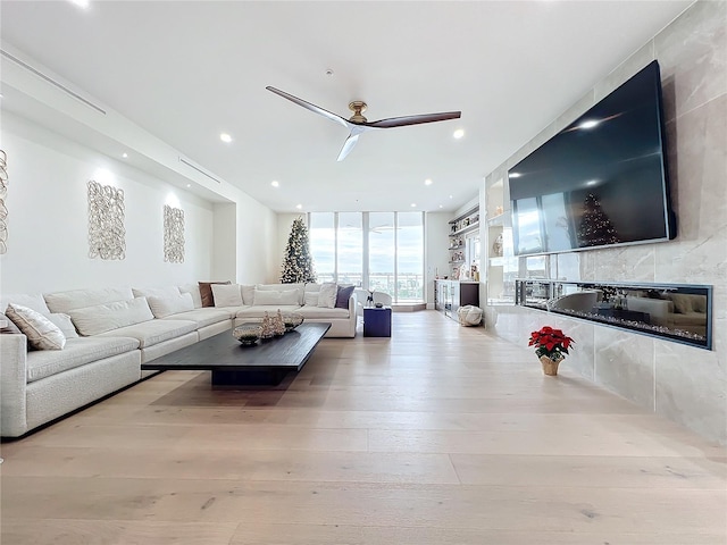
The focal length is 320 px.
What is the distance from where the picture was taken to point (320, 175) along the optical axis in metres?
5.64

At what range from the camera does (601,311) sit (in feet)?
9.53

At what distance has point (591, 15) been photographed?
2119 mm

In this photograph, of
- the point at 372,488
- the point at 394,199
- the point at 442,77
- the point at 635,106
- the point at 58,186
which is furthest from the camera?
the point at 394,199

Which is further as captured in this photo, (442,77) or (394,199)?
(394,199)

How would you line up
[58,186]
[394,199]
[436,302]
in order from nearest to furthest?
[58,186] < [394,199] < [436,302]

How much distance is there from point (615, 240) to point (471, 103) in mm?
1856

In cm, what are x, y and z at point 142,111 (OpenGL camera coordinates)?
(-240, 175, -345)

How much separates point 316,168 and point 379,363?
3374 mm

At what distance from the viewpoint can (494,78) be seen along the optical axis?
2820mm

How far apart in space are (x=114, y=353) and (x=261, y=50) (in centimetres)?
280

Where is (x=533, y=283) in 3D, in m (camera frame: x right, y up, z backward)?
(2.20, -0.14, -4.10)

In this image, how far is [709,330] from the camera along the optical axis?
1966 millimetres

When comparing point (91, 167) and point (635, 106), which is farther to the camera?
point (91, 167)

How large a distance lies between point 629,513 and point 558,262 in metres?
2.65

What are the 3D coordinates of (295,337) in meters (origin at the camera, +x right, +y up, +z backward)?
(-0.72, -0.70, -3.39)

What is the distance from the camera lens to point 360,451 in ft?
6.07

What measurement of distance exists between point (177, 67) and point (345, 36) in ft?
4.86

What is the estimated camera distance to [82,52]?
253cm

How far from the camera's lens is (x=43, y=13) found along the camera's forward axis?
2143 mm

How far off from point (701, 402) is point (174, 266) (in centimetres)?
638

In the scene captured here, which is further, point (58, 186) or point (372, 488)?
point (58, 186)

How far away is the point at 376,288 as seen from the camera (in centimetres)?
934
